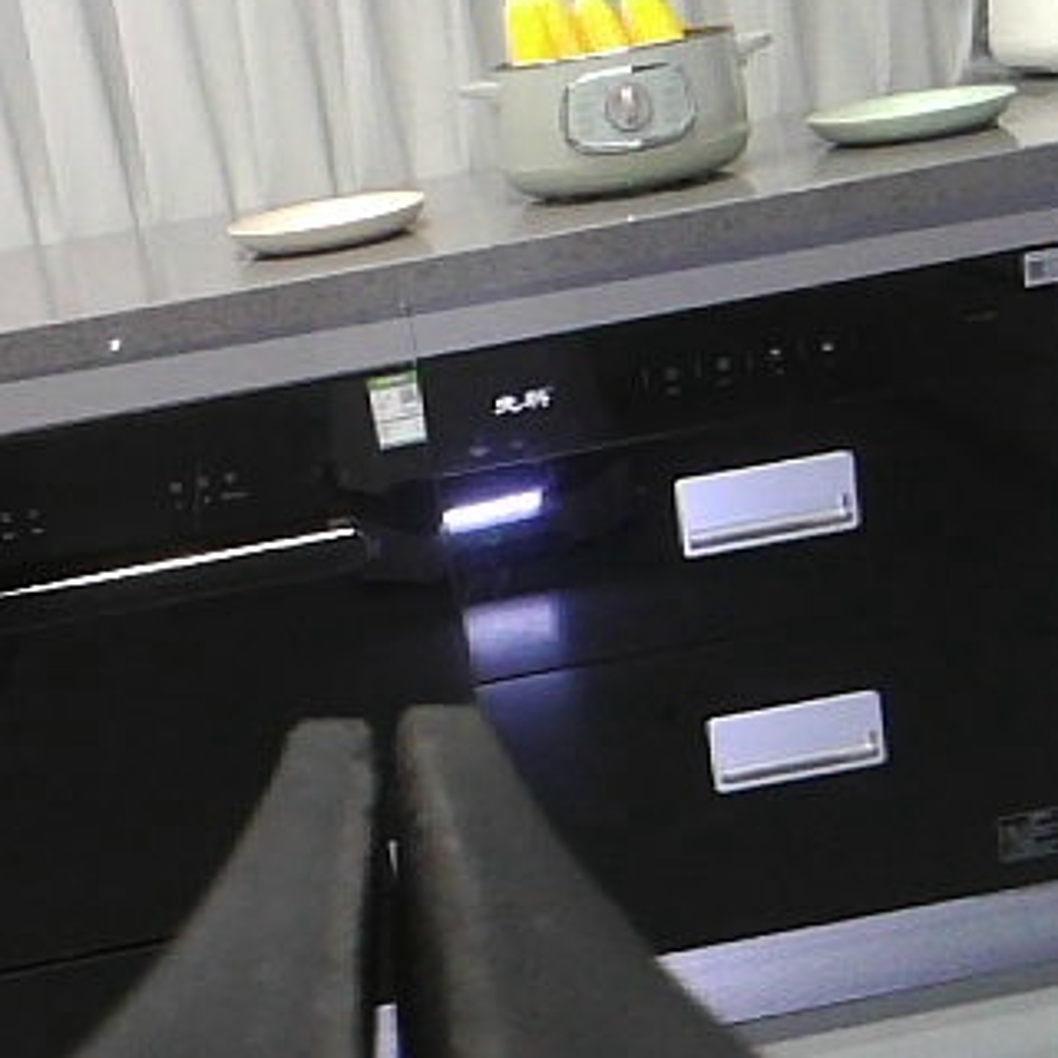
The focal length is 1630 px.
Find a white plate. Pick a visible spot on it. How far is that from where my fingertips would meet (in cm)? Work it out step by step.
Where the fingertips would meet: at (382, 826), depth ≈ 12.0 cm
White plate: at (338, 219), depth ≈ 163.6 cm
Ahead = object depth - fingertip depth = 163.6 - 12.0 = 151.6 cm
Right of the fingertips ≈ -4.0 cm
Down from the fingertips ≈ -22.8 cm
Total distance = sqrt(ahead^2 + right^2 + down^2) = sqrt(151.6^2 + (-4.0)^2 + (-22.8)^2) = 153.4 cm
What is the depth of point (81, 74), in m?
1.977
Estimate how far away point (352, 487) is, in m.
1.462
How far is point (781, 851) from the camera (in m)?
1.587
